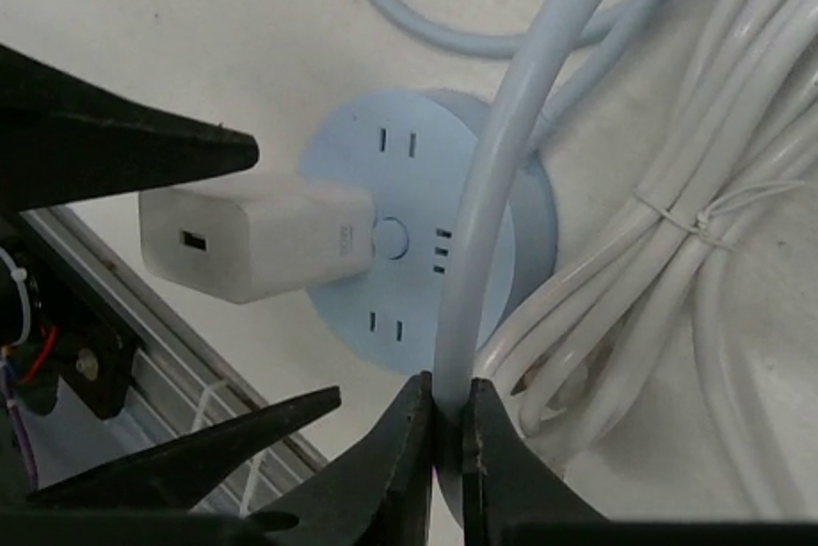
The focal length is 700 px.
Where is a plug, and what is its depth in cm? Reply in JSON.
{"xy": [246, 235], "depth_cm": 20.4}
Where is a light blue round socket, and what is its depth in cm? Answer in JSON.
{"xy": [400, 144], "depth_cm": 23.5}
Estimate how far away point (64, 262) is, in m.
0.421
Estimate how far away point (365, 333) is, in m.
0.260
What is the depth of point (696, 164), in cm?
18.6
